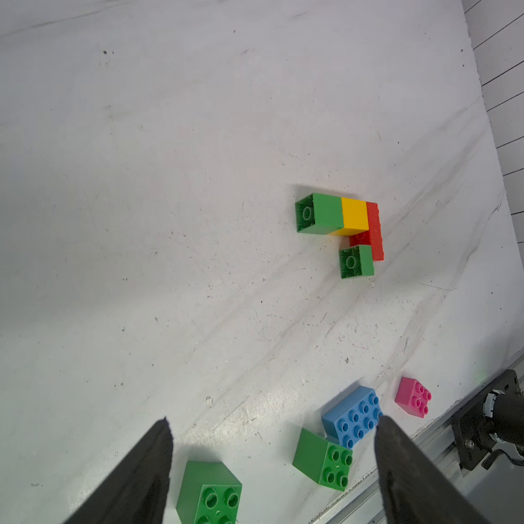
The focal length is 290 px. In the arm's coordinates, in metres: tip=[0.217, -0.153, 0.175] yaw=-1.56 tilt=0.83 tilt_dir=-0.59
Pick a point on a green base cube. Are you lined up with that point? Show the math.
Green base cube: pixel (356, 257)
Spot straight below the gripper: (153, 368)
Gap right in the image ≈ 0.202 m
Gap up in the image ≈ 0.099 m
Image right, in the arm's axes = (cos(yaw), sin(yaw)) = (cos(-1.56), sin(-1.56)) = (0.011, -1.000)
Image up, in the arm's axes = (-sin(yaw), cos(yaw)) = (1.000, 0.011)
Move = gap right × image right + gap up × image up = 0.202 × (0.011, -1.000) + 0.099 × (1.000, 0.011) = (0.101, -0.201) m
Goal = tip + move = (0.217, -0.153) + (0.101, -0.201) = (0.318, -0.354) m
Distance to move = √(0.101² + (-0.201)²) = 0.225 m
Lined up (within 0.02 m)? 0.225 ≥ 0.02, so no
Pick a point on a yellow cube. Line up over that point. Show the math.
Yellow cube: pixel (356, 222)
Spot straight below the gripper: (153, 368)
Gap right in the image ≈ 0.195 m
Gap up in the image ≈ 0.133 m
Image right, in the arm's axes = (cos(yaw), sin(yaw)) = (cos(-1.56), sin(-1.56)) = (0.011, -1.000)
Image up, in the arm's axes = (-sin(yaw), cos(yaw)) = (1.000, 0.011)
Move = gap right × image right + gap up × image up = 0.195 × (0.011, -1.000) + 0.133 × (1.000, 0.011) = (0.135, -0.194) m
Goal = tip + move = (0.217, -0.153) + (0.135, -0.194) = (0.352, -0.347) m
Distance to move = √(0.135² + (-0.194)²) = 0.236 m
Lined up before moving (within 0.02 m)? 0.236 ≥ 0.02, so no
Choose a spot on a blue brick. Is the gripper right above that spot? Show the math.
Blue brick: pixel (350, 419)
Spot straight below the gripper: (153, 368)
Gap right in the image ≈ 0.187 m
Gap up in the image ≈ -0.056 m
Image right, in the arm's axes = (cos(yaw), sin(yaw)) = (cos(-1.56), sin(-1.56)) = (0.011, -1.000)
Image up, in the arm's axes = (-sin(yaw), cos(yaw)) = (1.000, 0.011)
Move = gap right × image right + gap up × image up = 0.187 × (0.011, -1.000) + (-0.056) × (1.000, 0.011) = (-0.054, -0.188) m
Goal = tip + move = (0.217, -0.153) + (-0.054, -0.188) = (0.163, -0.341) m
Distance to move = √((-0.054)² + (-0.188)²) = 0.196 m
Lined up (within 0.02 m)? 0.196 ≥ 0.02, so no
